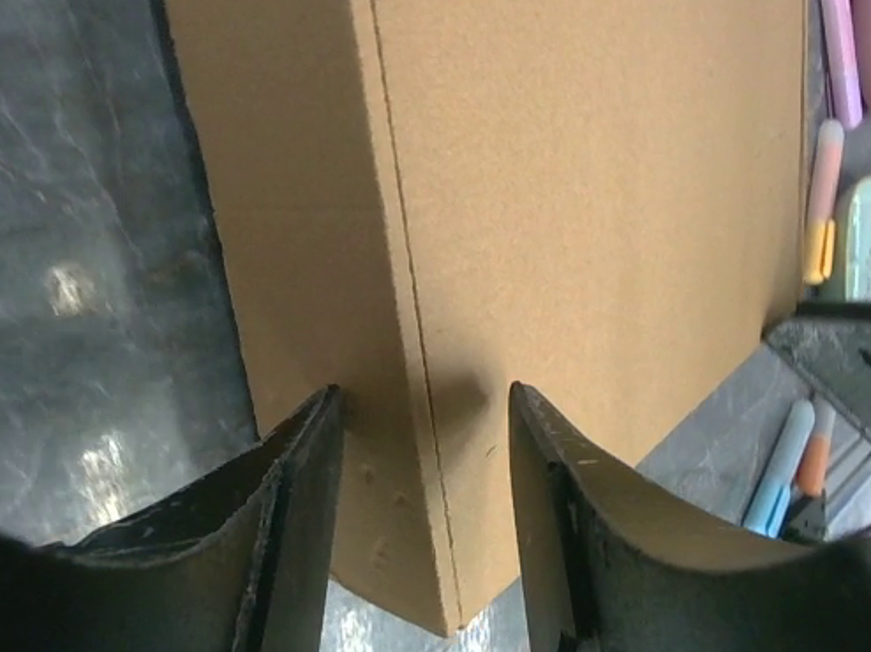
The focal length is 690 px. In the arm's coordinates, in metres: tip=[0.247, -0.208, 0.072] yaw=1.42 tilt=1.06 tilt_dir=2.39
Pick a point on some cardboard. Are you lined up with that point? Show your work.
Cardboard: at (499, 120)
Where the gripper would land if lowered straight down: (425, 403)
Gap right in the image ~ 0.016 m
Gap up in the image ~ 0.061 m
Image right, in the arm's axes = (cos(yaw), sin(yaw)) = (cos(1.42), sin(1.42)) = (0.150, 0.989)
Image up, in the arm's axes = (-sin(yaw), cos(yaw)) = (-0.989, 0.150)
Move = gap right * image right + gap up * image up = 0.016 * (0.150, 0.989) + 0.061 * (-0.989, 0.150) = (-0.058, 0.025) m
New position = tip + move = (0.247, -0.208) + (-0.058, 0.025) = (0.189, -0.183) m
Distance to move = sqrt((-0.058)**2 + 0.025**2) = 0.063 m
Lined up (within 0.02 m)? 0.063 >= 0.02, so no
